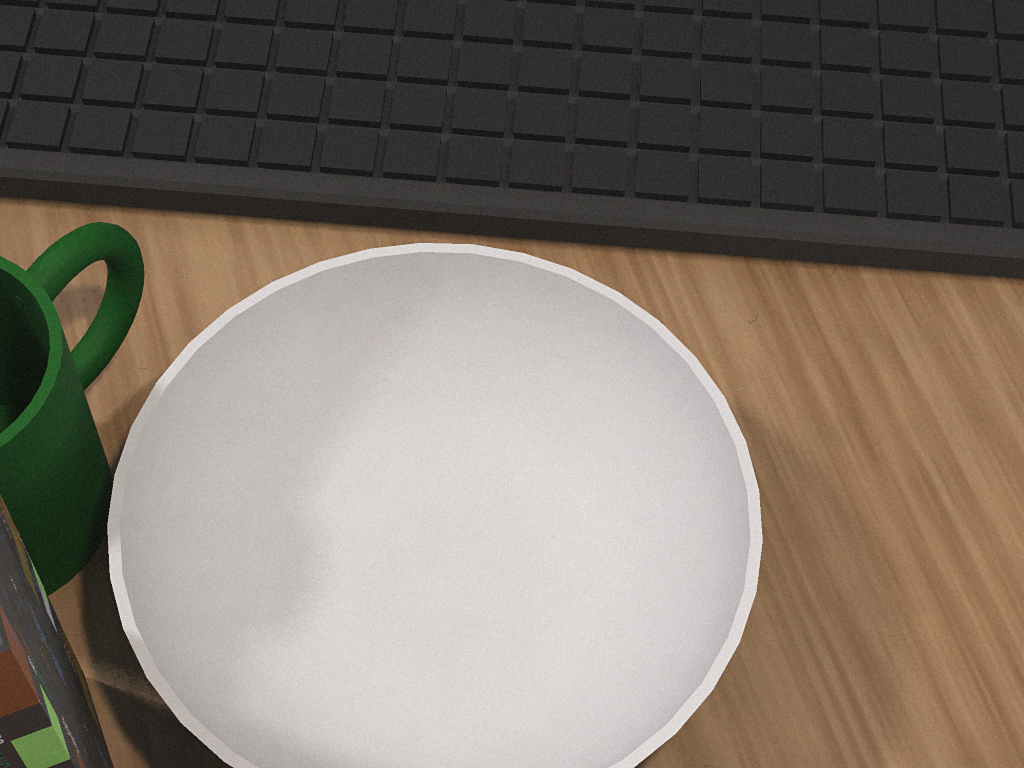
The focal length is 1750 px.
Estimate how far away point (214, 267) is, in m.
0.527
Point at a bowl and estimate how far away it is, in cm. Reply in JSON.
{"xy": [434, 520], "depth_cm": 48.1}
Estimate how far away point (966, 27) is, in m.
0.565
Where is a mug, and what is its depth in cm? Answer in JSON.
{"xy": [58, 422], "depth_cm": 42.4}
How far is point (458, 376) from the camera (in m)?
0.493
